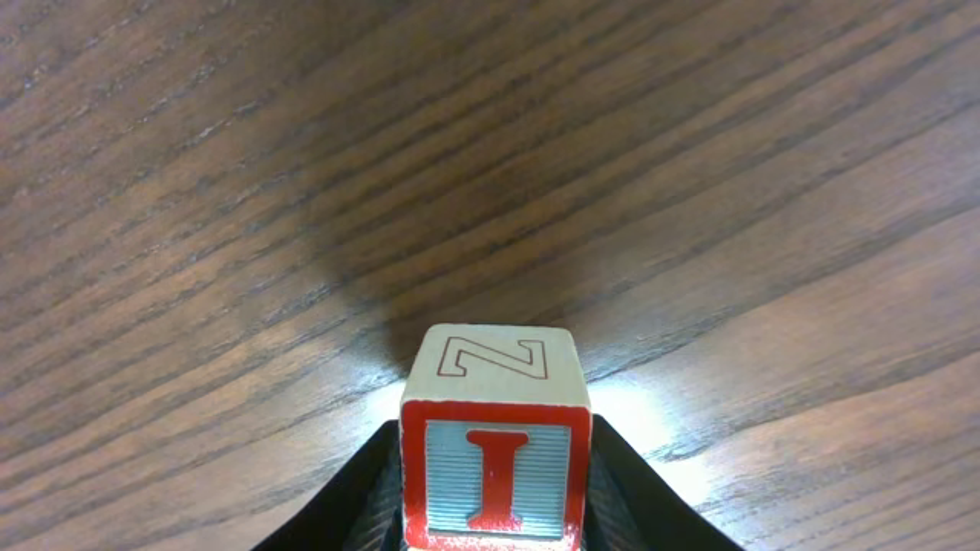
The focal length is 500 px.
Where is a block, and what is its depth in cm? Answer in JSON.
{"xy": [495, 421], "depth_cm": 7.6}
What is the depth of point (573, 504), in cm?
7.9
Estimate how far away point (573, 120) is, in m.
0.092
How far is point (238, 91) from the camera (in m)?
0.093
